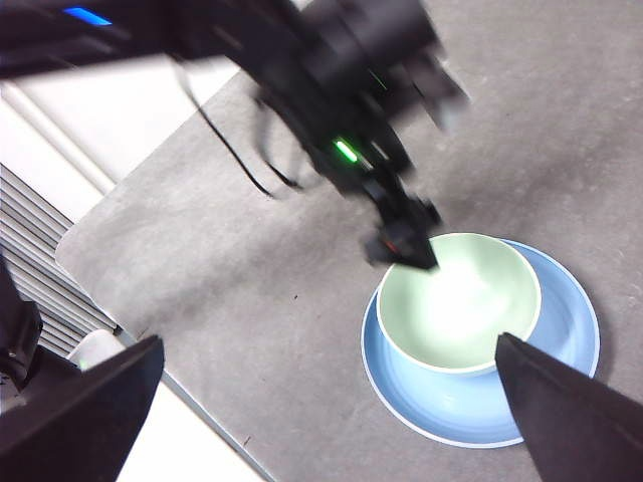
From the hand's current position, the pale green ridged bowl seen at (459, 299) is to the right.
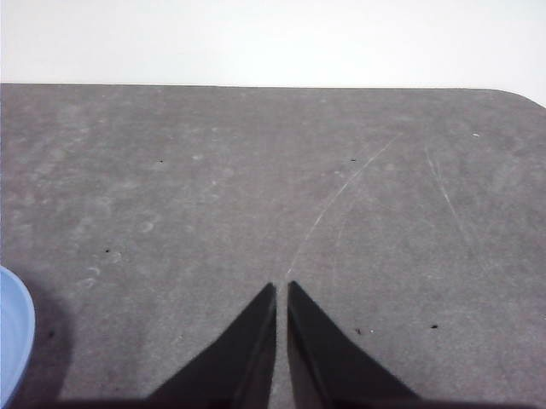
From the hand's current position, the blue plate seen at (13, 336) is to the left.
